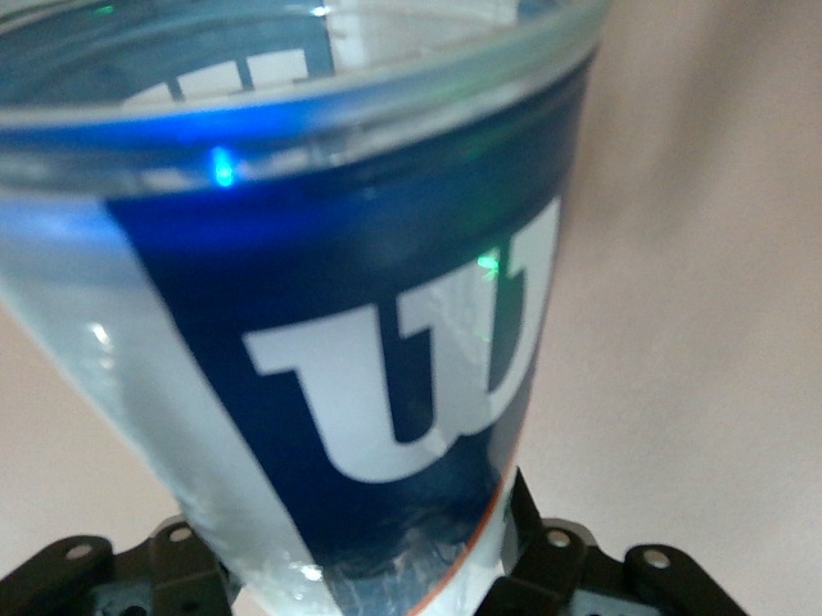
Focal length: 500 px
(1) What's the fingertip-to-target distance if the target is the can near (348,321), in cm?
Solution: About 7.9cm
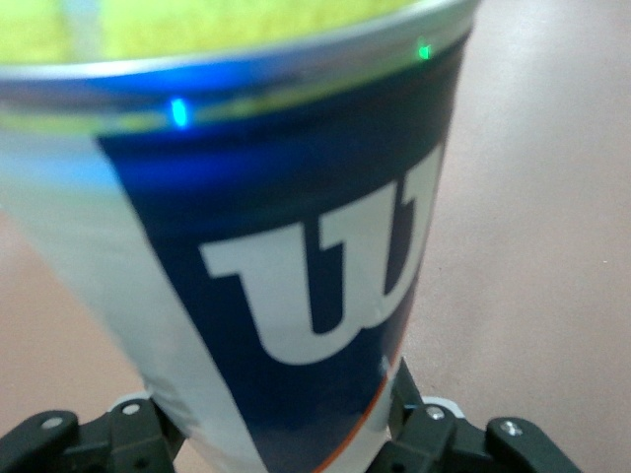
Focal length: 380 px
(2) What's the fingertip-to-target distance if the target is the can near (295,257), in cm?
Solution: About 12.5cm
